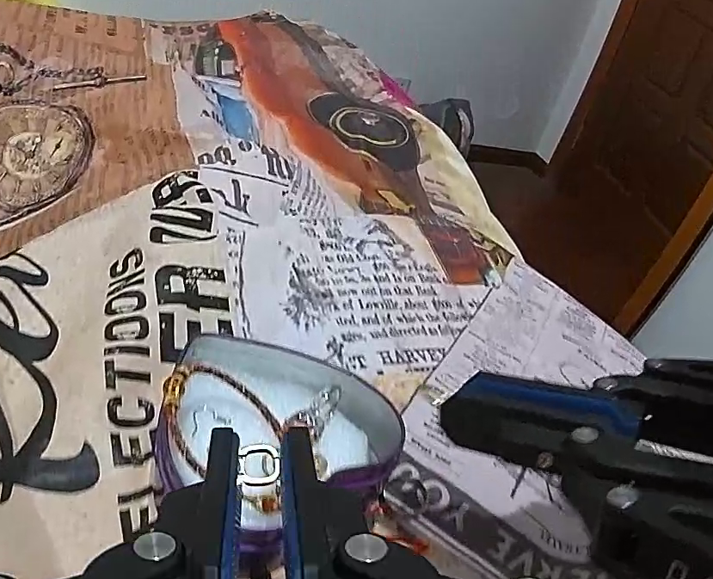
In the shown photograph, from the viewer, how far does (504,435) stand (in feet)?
0.460

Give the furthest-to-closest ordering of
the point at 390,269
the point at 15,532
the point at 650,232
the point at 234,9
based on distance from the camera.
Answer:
the point at 650,232 > the point at 234,9 > the point at 390,269 > the point at 15,532

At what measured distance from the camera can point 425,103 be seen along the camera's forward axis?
165.7cm

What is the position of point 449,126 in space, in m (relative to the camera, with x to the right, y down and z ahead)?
(0.299, -0.499, 1.575)

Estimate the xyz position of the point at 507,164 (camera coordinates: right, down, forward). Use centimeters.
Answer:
(66.7, -53.8, 220.7)

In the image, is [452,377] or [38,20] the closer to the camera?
[452,377]

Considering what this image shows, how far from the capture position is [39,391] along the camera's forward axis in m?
0.218

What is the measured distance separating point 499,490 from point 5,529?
0.722 feet

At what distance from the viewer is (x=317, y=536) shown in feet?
0.271

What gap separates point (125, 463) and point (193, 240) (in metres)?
0.148

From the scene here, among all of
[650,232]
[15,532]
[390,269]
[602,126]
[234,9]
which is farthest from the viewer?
[602,126]

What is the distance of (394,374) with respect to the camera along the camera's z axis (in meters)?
0.281

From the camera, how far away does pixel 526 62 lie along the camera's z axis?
186.6 cm

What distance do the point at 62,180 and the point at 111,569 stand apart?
0.453m

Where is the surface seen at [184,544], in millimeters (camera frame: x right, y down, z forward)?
(-27, 42, 77)

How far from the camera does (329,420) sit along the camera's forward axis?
21.3cm

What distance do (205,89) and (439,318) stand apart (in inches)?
15.49

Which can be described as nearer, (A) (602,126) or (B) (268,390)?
(B) (268,390)

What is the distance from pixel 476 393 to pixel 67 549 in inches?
6.25

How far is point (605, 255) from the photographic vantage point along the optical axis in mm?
1945

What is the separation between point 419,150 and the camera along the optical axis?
693mm

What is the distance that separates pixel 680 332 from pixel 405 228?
1.083 metres
